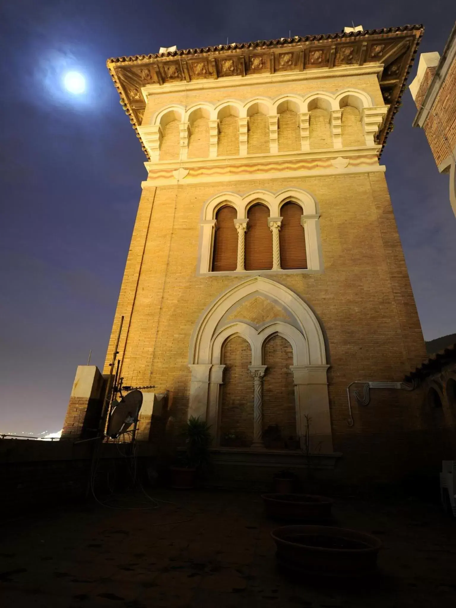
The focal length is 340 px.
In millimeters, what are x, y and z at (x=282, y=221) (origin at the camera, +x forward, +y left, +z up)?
(10164, -1636, 2453)

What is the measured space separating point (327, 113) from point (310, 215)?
14.6ft

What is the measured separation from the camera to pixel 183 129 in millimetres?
11734

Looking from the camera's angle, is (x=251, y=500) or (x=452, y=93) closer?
(x=251, y=500)

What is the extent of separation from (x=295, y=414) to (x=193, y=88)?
11834 millimetres

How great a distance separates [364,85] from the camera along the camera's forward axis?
1155 centimetres

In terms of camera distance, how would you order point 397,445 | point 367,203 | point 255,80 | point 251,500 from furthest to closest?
point 255,80 > point 367,203 > point 397,445 > point 251,500

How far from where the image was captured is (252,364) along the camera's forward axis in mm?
8188

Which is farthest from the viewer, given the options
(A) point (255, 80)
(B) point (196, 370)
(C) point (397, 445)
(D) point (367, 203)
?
(A) point (255, 80)

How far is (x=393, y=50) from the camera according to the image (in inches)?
444

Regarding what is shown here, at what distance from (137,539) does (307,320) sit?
6.09 metres

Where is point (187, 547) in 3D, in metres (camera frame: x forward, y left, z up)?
(3.13, 0.38, -2.24)

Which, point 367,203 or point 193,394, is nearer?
point 193,394

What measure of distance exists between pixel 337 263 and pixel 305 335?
2295 mm

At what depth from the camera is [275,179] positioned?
10.7m

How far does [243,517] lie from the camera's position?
14.6 ft

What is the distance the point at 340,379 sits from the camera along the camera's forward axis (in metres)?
7.68

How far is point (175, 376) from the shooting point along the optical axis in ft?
27.1

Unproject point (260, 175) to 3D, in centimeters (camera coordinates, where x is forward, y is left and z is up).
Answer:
(1083, -104, 410)

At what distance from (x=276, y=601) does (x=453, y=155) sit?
10.5 metres

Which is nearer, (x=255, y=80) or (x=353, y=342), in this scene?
(x=353, y=342)

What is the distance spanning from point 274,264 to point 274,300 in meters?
1.14

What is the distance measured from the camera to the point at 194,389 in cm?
803
